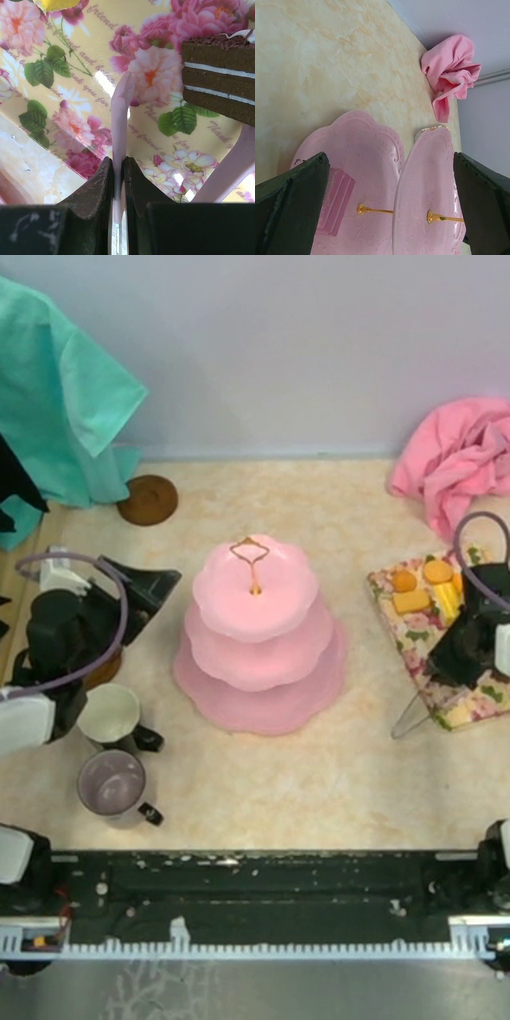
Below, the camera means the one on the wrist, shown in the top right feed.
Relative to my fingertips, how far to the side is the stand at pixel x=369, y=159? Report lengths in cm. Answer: Left 3.2 centimeters.
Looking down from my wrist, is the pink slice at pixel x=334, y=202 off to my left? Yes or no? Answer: Yes.
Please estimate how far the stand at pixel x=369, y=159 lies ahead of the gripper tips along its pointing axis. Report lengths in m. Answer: 0.102 meters.
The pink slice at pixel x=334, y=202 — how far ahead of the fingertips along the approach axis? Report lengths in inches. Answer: 0.5 inches.
